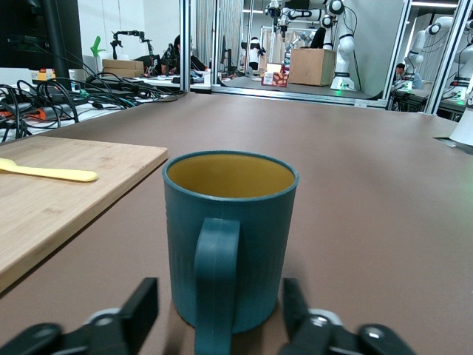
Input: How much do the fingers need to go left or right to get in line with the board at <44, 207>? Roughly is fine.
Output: 174 mm left
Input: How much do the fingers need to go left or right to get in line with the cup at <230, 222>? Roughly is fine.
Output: 7 mm right
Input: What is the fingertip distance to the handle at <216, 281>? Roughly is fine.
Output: 47 mm
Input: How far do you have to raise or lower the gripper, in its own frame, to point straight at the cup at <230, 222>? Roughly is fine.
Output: 45 mm up
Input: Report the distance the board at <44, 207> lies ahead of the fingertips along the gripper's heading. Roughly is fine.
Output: 107 mm
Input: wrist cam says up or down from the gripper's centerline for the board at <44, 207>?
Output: Up
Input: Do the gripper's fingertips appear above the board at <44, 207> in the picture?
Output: No
